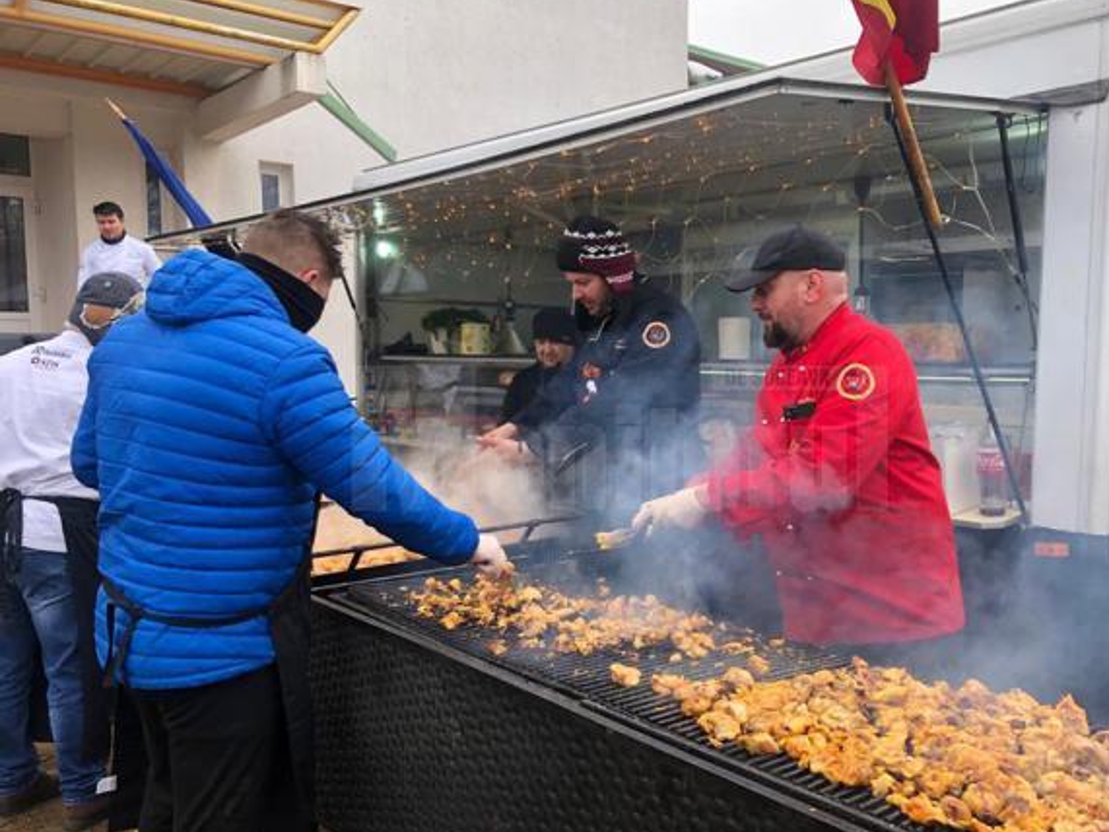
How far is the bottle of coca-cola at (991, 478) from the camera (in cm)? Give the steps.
Edge pixels: (991, 438), (995, 517)
True span ≈ 33.9 cm
Apparent span = √((995 − 991)² + (517 − 438)²) = 79 px
Focal length ≈ 990 px
Depth = focal length × true span ÷ apparent span = 990 × 33.9 ÷ 79 = 424.8 cm
